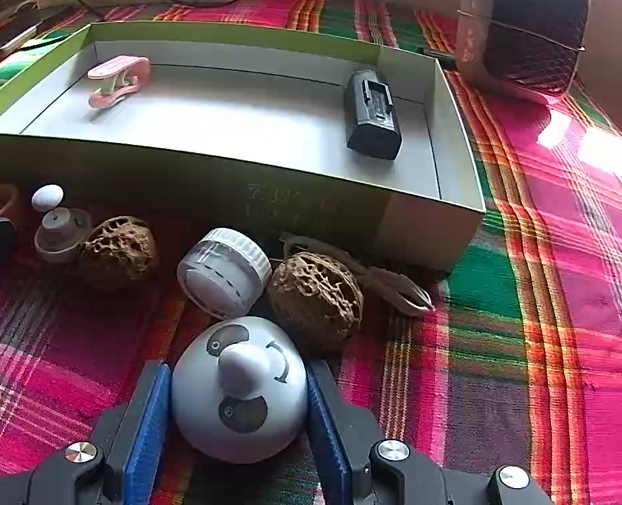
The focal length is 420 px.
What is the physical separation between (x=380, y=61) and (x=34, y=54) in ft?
0.97

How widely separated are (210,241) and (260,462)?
2.76 inches

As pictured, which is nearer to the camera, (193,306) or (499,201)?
(193,306)

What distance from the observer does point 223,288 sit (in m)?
0.12

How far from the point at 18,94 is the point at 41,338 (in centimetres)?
15.5

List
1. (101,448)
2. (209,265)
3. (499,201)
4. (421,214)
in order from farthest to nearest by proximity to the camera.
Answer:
(499,201), (421,214), (209,265), (101,448)

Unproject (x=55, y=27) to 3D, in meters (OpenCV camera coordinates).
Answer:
(-0.259, -0.249, 0.336)

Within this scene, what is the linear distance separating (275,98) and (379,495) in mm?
220

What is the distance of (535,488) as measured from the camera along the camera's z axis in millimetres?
67

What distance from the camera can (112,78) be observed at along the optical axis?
208 millimetres

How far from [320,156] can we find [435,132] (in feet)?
0.24

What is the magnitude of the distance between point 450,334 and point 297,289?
67mm

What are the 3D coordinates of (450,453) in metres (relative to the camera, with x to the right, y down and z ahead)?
(0.048, 0.063, 0.119)

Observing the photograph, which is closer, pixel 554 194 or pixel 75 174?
pixel 75 174

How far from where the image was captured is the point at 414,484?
7.0 centimetres

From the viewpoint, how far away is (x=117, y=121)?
0.21 meters

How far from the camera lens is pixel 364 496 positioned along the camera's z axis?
0.235 ft

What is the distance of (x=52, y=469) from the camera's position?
0.06 metres

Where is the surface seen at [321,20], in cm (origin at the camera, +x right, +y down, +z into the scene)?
(2.0, -23.1, 37.1)

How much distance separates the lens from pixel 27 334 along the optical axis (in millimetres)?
122

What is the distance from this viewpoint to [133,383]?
11.9cm

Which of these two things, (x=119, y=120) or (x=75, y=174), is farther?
(x=119, y=120)

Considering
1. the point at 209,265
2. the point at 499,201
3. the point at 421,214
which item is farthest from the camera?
the point at 499,201
